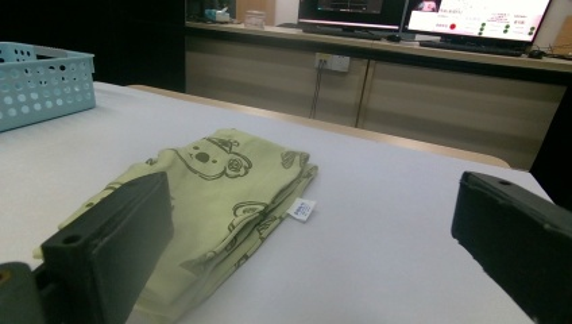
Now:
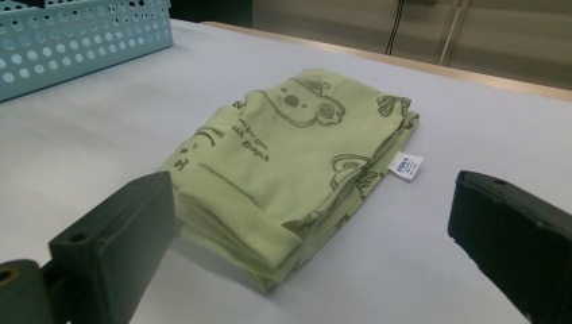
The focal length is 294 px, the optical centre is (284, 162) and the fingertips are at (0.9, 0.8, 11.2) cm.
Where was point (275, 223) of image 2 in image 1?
[173, 264]
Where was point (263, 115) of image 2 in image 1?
[173, 170]
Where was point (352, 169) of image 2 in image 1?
[250, 213]
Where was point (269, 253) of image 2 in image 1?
[164, 291]
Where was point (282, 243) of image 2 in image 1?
[178, 281]
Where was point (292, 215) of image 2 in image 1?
[189, 255]
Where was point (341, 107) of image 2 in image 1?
[248, 161]
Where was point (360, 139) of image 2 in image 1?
[262, 188]
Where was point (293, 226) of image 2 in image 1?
[189, 265]
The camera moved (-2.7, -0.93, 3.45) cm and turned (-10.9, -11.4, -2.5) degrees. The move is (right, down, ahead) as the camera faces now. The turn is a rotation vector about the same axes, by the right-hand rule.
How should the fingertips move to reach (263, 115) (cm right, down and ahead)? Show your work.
Match in image 1: (173, 170)
Lens distortion: small
Corrected for the turn = (173, 170) rotated by (10.9, 11.4, 2.5) degrees = (236, 111)
Shift in x = 236 - 263 = -27 px
Pixels from centre = 236 - 284 = -48 px
Depth = (focal length * move right - pixels from centre * move ahead) / shift = (294 * (-2.7) - (-48) * 3.45) / (-27) = (-793.8 - (-165.6)) / (-27) = -628.2 / (-27) = 23.3 cm
Right of the camera = (x - centre x) * depth / focal length = (263 - 284) * 23.3 / 294 = -1.7 cm
Down from the camera = (y - centre y) * depth / focal length = (115 - 162) * 23.3 / 294 = -3.7 cm
From the fingertips = (right, down, depth) - fingertips = (-1.7, -3.7, 23.3) - (0.9, 0.8, 11.2) = (-2.6, -4.5, 12.1) cm
Is that point where the fingertips would close? no
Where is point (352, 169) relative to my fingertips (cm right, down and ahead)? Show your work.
Match in image 1: (250, 213)
Lens distortion: small
Corrected for the turn = (250, 213) rotated by (10.9, 11.4, 2.5) degrees = (308, 156)
Shift in x = 308 - 352 = -44 px
Pixels from centre = 308 - 284 = 24 px
Depth = (focal length * move right - pixels from centre * move ahead) / shift = (294 * (-2.7) - 24 * 3.45) / (-44) = (-793.8 - 82.8) / (-44) = -876.6 / (-44) = 19.9 cm
Right of the camera = (x - centre x) * depth / focal length = (352 - 284) * 19.9 / 294 = 4.6 cm
Down from the camera = (y - centre y) * depth / focal length = (169 - 162) * 19.9 / 294 = 0.5 cm
From the fingertips = (right, down, depth) - fingertips = (4.6, 0.5, 19.9) - (0.9, 0.8, 11.2) = (3.7, -0.3, 8.7) cm
Is that point where the fingertips would close? no
